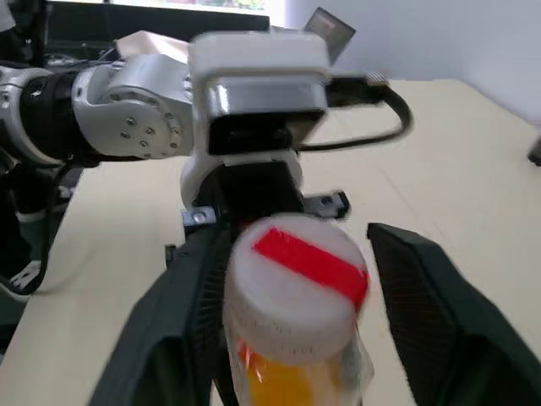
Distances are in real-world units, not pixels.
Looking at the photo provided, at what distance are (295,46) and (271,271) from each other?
0.072 meters

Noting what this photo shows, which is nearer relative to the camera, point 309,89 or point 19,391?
point 309,89

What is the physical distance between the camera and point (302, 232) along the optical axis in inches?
3.66

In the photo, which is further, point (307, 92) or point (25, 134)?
point (25, 134)

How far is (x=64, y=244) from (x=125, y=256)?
6.3 centimetres

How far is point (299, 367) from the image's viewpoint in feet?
0.281

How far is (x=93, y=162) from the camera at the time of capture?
254 millimetres

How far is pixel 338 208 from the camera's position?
0.514ft

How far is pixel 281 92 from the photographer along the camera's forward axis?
0.349 ft

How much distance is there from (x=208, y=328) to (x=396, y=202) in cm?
37.3

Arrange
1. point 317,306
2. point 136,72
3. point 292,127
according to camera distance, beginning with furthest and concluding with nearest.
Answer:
point 136,72, point 292,127, point 317,306

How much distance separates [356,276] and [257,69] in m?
0.068

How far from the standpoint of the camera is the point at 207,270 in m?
0.074

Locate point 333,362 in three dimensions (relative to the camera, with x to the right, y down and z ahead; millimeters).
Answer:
(18, 43, 89)

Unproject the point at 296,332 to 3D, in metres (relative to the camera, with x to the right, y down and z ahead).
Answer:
(0.007, 0.030, 0.077)

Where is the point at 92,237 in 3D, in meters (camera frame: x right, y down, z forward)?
(-0.170, 0.033, 0.329)

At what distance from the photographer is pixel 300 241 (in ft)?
0.296

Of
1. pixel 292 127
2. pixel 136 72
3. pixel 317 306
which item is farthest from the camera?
pixel 136 72

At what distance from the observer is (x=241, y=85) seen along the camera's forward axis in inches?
4.11

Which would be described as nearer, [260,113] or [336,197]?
[260,113]

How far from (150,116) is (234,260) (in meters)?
0.148

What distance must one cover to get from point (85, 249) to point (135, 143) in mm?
151

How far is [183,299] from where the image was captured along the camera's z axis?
65 millimetres
